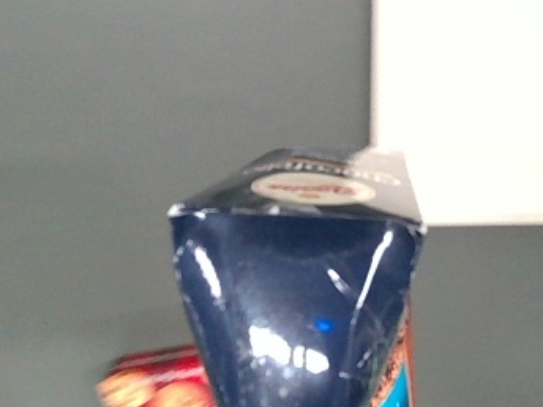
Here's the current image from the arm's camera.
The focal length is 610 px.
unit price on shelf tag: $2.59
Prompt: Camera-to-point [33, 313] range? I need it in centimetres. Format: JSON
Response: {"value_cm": 51.2}

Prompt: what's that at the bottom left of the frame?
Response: It's a red package with round golden-brown shapes printed on it.

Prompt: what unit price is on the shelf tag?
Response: $2.59

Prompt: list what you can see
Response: dark blue box, red package, blue and brown package, white panel, grey surface

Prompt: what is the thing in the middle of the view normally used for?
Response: It's packaging, normally used to hold and protect a product.

